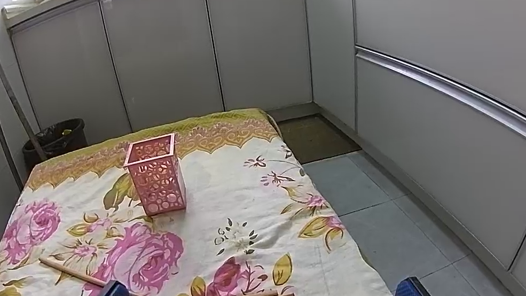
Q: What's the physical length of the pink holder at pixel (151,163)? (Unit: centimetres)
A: 12.4 centimetres
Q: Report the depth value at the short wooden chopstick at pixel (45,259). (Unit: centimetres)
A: 43.6 centimetres
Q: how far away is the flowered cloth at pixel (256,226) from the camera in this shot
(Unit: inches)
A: 18.2 inches
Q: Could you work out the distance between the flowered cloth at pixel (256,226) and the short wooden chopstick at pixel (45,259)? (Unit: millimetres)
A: 346 millimetres
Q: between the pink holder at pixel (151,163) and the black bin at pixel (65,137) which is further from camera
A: The black bin
